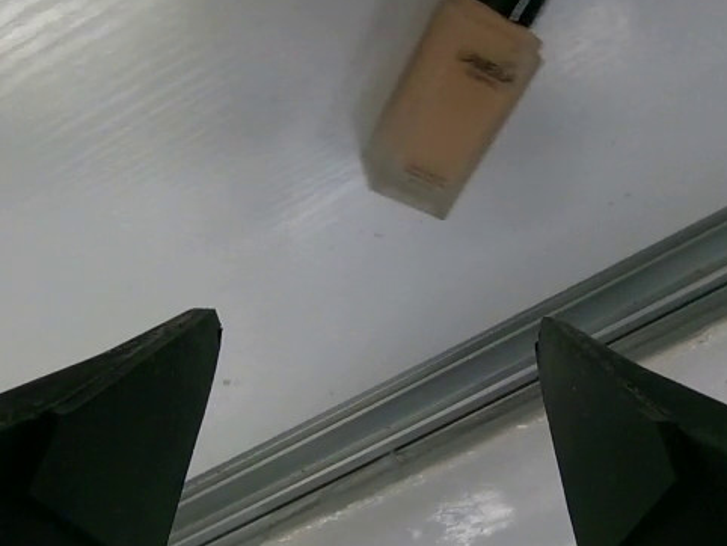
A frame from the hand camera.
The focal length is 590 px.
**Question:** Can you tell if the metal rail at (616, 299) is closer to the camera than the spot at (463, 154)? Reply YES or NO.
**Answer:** NO.

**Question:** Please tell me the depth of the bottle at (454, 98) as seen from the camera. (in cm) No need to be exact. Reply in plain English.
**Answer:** 19 cm from the camera.

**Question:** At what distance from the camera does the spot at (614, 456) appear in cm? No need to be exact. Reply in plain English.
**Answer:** Roughly 10 cm from the viewpoint.

